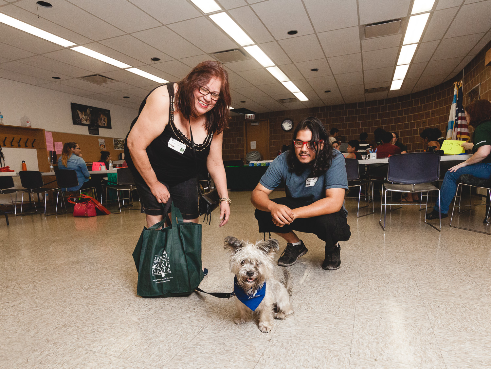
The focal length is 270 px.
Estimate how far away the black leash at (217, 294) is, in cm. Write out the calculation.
Edge pixels: (195, 289), (235, 295)
Actual size ≈ 21.4 cm
Size in the image = √((235 - 195)² + (295 - 289)²) = 40 px
Distance = focal length × actual size / size in the image = 270 × 21.4 / 40 = 144.4 cm
